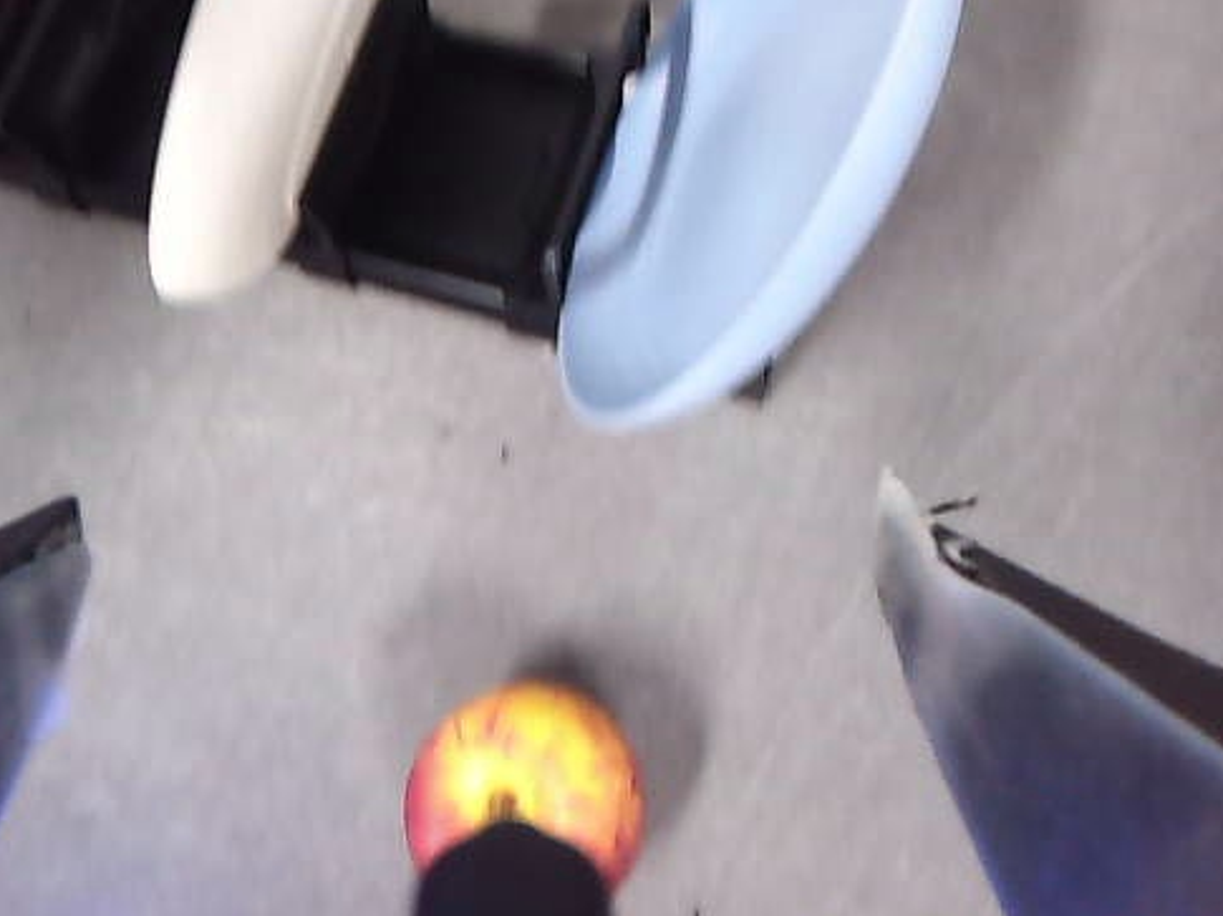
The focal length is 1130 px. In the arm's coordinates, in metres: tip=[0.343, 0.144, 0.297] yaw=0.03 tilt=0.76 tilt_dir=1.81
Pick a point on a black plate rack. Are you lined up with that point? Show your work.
Black plate rack: pixel (452, 177)
Where the gripper would land if it went straight down: (639, 676)
Gap right in the picture ≈ -0.065 m
Gap up in the picture ≈ 0.189 m
Picture right, in the arm's axes = (cos(yaw), sin(yaw)) = (cos(0.03), sin(0.03)) = (1.000, 0.030)
Picture up, in the arm's axes = (-sin(yaw), cos(yaw)) = (-0.030, 1.000)
Move = gap right × picture right + gap up × picture up = -0.065 × (1.000, 0.030) + 0.189 × (-0.030, 1.000) = (-0.071, 0.187) m
New position = tip + move = (0.343, 0.144) + (-0.071, 0.187) = (0.272, 0.331) m
Distance to move = √((-0.071)² + 0.187²) = 0.200 m
Lined up (within 0.02 m)? 0.200 ≥ 0.02, so no
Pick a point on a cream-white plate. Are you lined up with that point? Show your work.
Cream-white plate: pixel (293, 1)
Where the gripper would land if it went straight down: (639, 676)
Gap right in the picture ≈ -0.072 m
Gap up in the picture ≈ 0.158 m
Picture right, in the arm's axes = (cos(yaw), sin(yaw)) = (cos(0.03), sin(0.03)) = (1.000, 0.030)
Picture up, in the arm's axes = (-sin(yaw), cos(yaw)) = (-0.030, 1.000)
Move = gap right × picture right + gap up × picture up = -0.072 × (1.000, 0.030) + 0.158 × (-0.030, 1.000) = (-0.077, 0.156) m
New position = tip + move = (0.343, 0.144) + (-0.077, 0.156) = (0.266, 0.300) m
Distance to move = √((-0.077)² + 0.156²) = 0.174 m
Lined up (within 0.02 m)? 0.174 ≥ 0.02, so no
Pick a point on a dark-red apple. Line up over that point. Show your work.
Dark-red apple: pixel (523, 773)
Where the gripper would land if it went straight down: (639, 676)
Gap right in the picture ≈ -0.031 m
Gap up in the picture ≈ -0.030 m
Picture right, in the arm's axes = (cos(yaw), sin(yaw)) = (cos(0.03), sin(0.03)) = (1.000, 0.030)
Picture up, in the arm's axes = (-sin(yaw), cos(yaw)) = (-0.030, 1.000)
Move = gap right × picture right + gap up × picture up = -0.031 × (1.000, 0.030) + (-0.030) × (-0.030, 1.000) = (-0.030, -0.031) m
New position = tip + move = (0.343, 0.144) + (-0.030, -0.031) = (0.313, 0.113) m
Distance to move = √((-0.030)² + (-0.031)²) = 0.043 m
Already lined up (within 0.02 m)? 0.043 ≥ 0.02, so no
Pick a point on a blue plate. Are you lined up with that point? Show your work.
Blue plate: pixel (777, 112)
Where the gripper would land if it went straight down: (639, 676)
Gap right in the picture ≈ 0.055 m
Gap up in the picture ≈ 0.163 m
Picture right, in the arm's axes = (cos(yaw), sin(yaw)) = (cos(0.03), sin(0.03)) = (1.000, 0.030)
Picture up, in the arm's axes = (-sin(yaw), cos(yaw)) = (-0.030, 1.000)
Move = gap right × picture right + gap up × picture up = 0.055 × (1.000, 0.030) + 0.163 × (-0.030, 1.000) = (0.050, 0.165) m
New position = tip + move = (0.343, 0.144) + (0.050, 0.165) = (0.393, 0.309) m
Distance to move = √(0.050² + 0.165²) = 0.172 m
Lined up (within 0.02 m)? 0.172 ≥ 0.02, so no
